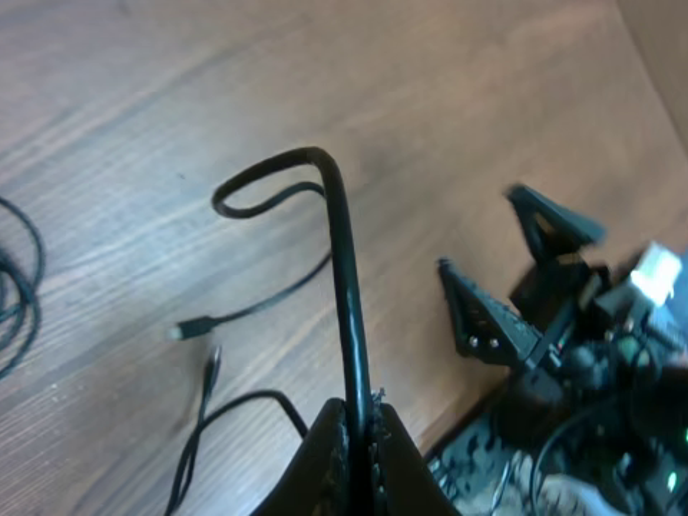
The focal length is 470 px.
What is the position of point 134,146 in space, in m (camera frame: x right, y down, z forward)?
(-0.196, -0.104, 0.443)

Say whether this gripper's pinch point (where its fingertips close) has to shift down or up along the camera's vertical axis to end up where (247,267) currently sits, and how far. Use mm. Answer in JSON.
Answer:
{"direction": "up", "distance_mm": 24}

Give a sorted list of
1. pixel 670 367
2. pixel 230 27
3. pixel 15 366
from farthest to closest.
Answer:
1. pixel 230 27
2. pixel 15 366
3. pixel 670 367

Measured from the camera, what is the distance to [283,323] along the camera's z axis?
48.0 cm

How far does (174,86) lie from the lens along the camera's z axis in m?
0.460

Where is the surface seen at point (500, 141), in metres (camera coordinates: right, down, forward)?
(0.208, -0.154, 0.606)

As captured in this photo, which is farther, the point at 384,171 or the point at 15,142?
the point at 384,171

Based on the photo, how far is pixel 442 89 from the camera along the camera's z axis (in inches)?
22.72

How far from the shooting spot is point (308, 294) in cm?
49.2

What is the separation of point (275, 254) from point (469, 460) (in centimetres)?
31.5

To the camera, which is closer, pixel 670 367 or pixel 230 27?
pixel 670 367

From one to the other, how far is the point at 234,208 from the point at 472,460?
37.8 cm

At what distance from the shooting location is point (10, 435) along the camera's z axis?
0.390 metres

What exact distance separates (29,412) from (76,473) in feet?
0.216

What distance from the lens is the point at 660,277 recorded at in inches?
11.06

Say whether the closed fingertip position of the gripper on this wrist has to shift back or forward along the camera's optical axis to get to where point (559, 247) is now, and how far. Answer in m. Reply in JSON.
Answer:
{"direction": "forward", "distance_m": 0.280}

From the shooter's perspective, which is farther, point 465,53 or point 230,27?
point 465,53

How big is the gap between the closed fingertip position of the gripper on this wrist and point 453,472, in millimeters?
475

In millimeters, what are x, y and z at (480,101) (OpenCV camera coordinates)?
(179, -205, 599)

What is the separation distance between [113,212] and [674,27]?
0.808 m

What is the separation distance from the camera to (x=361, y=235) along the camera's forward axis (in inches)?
20.47

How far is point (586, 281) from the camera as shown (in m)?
0.349

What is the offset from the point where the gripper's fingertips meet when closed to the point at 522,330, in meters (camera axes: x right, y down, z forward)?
(0.118, 0.015, 0.215)

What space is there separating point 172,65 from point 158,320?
247mm

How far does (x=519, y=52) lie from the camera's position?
0.631m

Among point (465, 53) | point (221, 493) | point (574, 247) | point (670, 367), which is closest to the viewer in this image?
point (670, 367)

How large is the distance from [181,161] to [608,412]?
0.433 m
